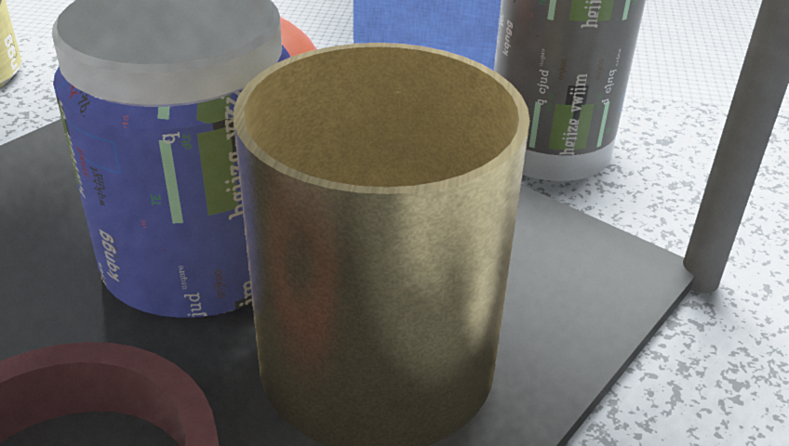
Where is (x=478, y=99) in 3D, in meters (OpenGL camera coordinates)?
(0.027, 0.040, -0.276)

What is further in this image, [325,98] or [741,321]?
[741,321]

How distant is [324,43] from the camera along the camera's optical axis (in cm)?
214.7

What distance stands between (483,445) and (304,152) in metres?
0.115

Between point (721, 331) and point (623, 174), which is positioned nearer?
point (721, 331)

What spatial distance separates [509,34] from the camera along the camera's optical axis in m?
0.393

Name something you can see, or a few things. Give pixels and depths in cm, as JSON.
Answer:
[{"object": "mug", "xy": [379, 261], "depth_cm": 22.9}]

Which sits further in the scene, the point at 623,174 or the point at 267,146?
the point at 623,174

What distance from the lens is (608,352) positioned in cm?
31.9

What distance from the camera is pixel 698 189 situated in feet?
1.371

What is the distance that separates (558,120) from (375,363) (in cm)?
19.0

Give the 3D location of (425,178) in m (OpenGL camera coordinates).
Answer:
(0.011, 0.016, -0.309)

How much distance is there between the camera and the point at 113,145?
0.904ft

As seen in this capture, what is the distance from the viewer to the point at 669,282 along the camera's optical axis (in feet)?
1.150

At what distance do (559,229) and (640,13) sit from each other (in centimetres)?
10.4

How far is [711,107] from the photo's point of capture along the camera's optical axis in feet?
1.581

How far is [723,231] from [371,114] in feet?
0.491

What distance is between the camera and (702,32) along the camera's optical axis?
2.253 metres
